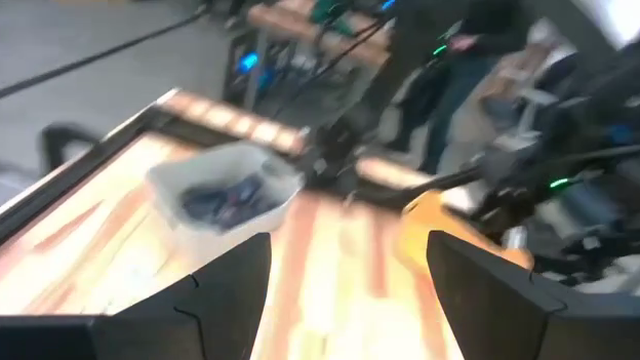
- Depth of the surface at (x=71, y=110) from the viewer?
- 200.5 centimetres from the camera.
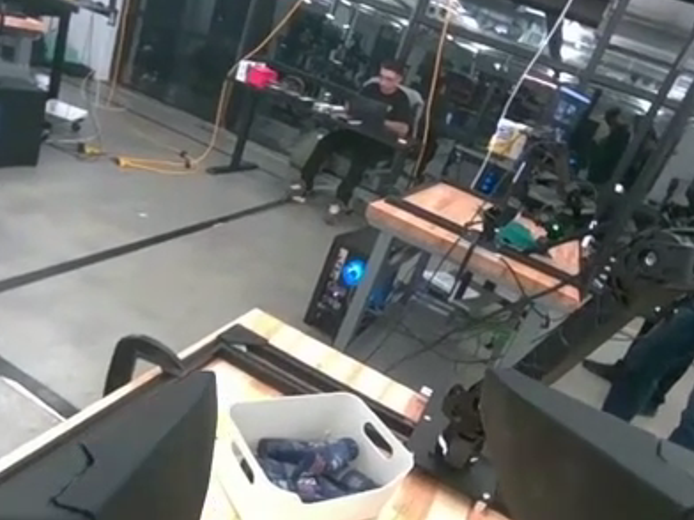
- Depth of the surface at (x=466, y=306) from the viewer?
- 350.3 centimetres from the camera.
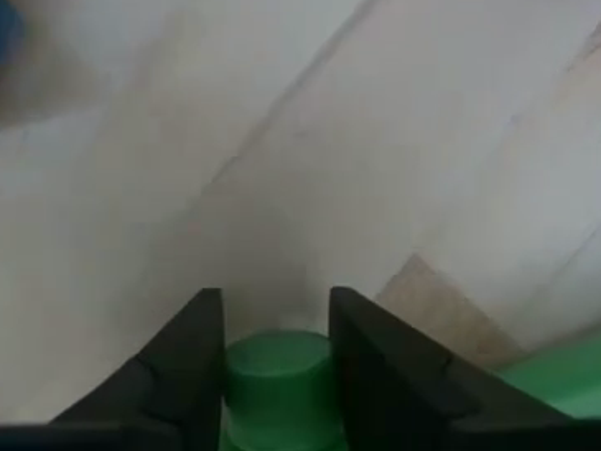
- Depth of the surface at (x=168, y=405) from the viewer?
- 6.0 centimetres from the camera.
